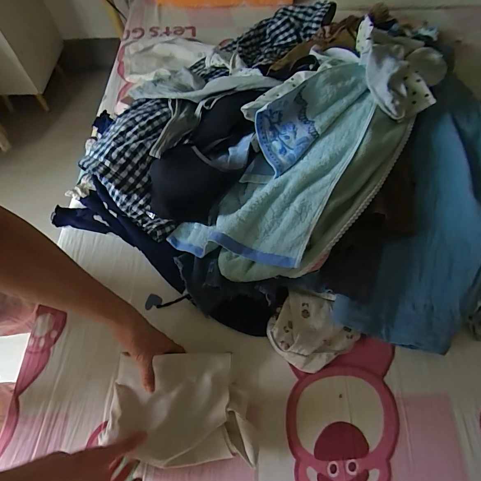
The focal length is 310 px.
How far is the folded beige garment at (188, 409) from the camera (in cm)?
44.1
